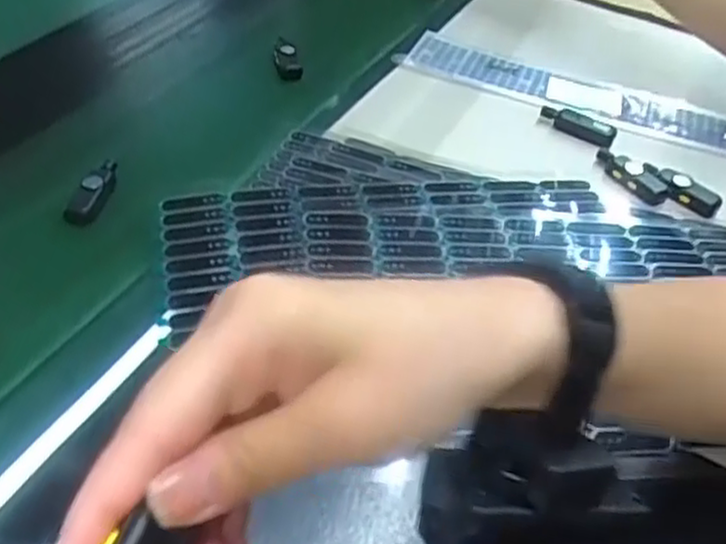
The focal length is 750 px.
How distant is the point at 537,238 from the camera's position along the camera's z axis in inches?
18.25

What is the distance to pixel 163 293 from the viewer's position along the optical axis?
0.405 m

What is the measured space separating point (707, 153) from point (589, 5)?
26.6 centimetres

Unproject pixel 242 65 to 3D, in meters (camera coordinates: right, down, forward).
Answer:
(-0.106, -0.181, 0.652)

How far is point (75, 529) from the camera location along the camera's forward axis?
0.164m

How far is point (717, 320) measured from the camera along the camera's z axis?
0.951 feet

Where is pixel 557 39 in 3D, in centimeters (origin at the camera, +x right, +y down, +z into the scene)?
(19.3, -23.1, 74.8)

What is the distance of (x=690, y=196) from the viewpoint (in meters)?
0.520

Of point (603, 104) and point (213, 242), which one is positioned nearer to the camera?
point (213, 242)

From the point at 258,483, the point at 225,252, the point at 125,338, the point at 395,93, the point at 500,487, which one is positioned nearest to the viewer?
the point at 258,483

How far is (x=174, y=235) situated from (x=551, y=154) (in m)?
0.291

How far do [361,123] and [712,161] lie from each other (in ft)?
0.879

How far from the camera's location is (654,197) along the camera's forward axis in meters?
0.517

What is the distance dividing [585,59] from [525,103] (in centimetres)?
19.9

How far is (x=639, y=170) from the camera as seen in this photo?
533 mm

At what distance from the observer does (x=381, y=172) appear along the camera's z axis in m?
0.503

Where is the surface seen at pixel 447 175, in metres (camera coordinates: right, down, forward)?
(0.057, -0.065, 0.508)

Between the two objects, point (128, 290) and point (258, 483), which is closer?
point (258, 483)

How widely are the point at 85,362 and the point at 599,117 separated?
0.425 meters

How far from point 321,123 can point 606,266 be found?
0.237m

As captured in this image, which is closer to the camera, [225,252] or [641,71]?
[225,252]

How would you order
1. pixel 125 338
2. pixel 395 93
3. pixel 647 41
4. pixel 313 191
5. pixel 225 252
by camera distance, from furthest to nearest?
pixel 647 41 > pixel 395 93 > pixel 313 191 > pixel 225 252 > pixel 125 338

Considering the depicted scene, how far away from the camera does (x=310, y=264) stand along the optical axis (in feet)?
1.398
